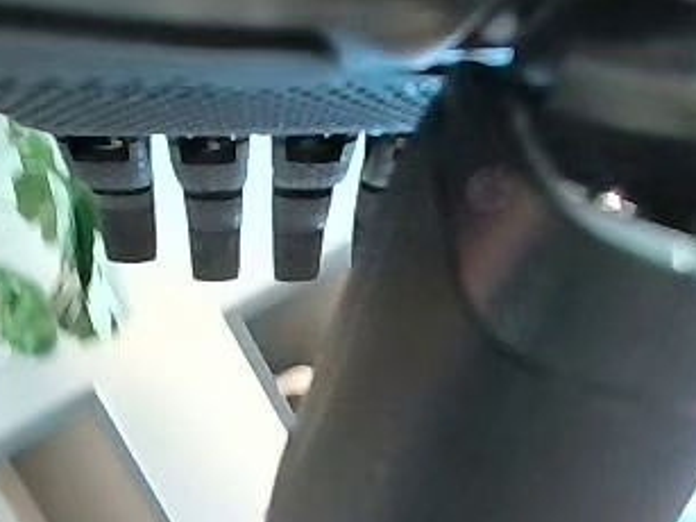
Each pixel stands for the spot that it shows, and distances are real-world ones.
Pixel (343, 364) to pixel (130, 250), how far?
About 10.7 cm
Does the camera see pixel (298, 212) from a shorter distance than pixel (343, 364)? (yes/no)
No
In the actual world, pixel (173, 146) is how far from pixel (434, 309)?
About 10.0 cm
